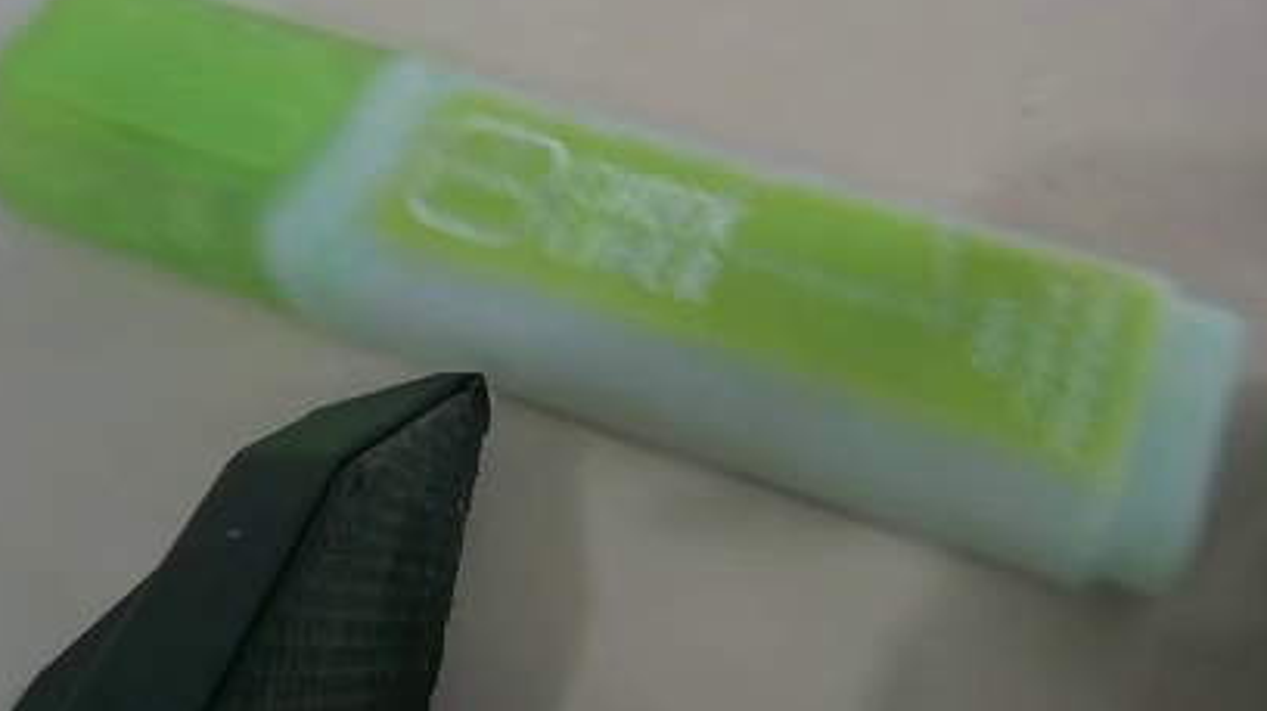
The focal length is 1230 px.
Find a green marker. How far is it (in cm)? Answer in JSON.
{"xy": [1004, 398], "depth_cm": 9.0}
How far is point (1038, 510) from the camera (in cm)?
8.9
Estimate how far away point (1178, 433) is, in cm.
9.1
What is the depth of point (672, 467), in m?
0.103
